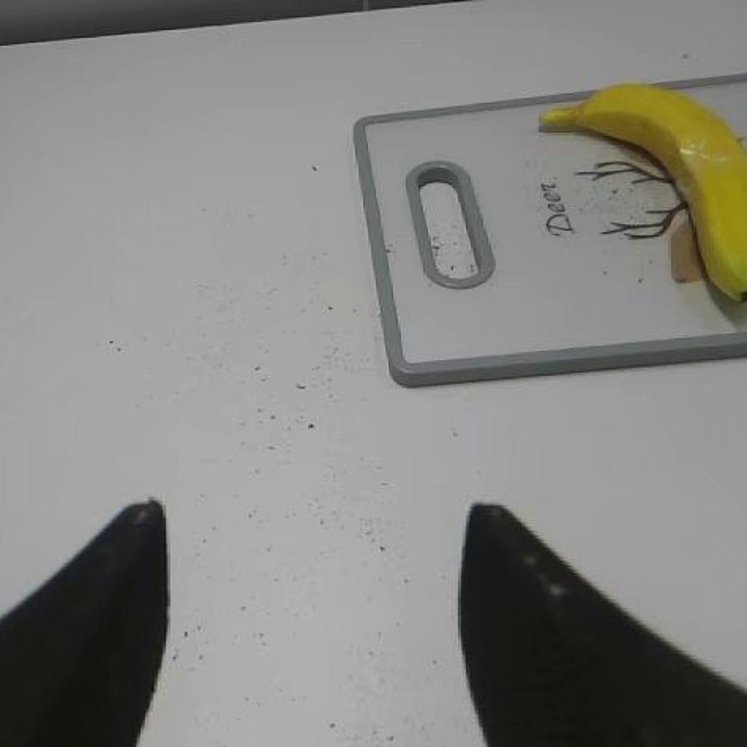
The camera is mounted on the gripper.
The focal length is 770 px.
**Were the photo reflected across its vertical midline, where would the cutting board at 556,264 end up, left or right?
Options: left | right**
left

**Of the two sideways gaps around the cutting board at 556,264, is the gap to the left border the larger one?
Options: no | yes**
yes

